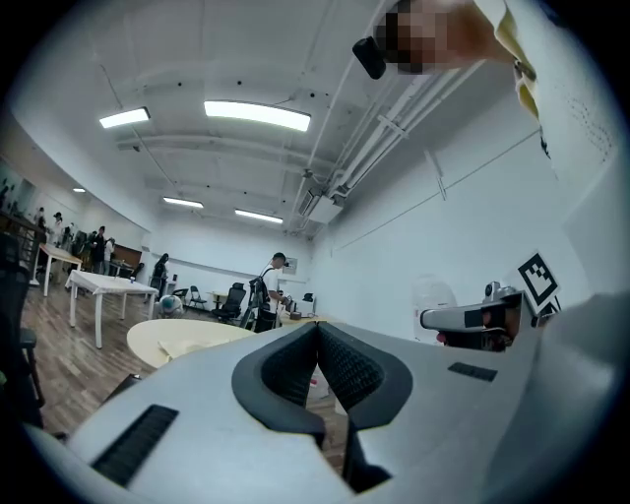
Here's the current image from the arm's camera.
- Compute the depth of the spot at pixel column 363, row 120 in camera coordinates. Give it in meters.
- around 1.870 m
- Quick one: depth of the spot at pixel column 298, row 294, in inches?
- around 229.8 in
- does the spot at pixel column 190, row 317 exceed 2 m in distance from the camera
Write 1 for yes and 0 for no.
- 1
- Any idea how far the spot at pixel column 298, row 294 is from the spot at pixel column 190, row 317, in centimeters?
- around 399.0 cm
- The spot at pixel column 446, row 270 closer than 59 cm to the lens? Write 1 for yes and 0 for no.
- 0
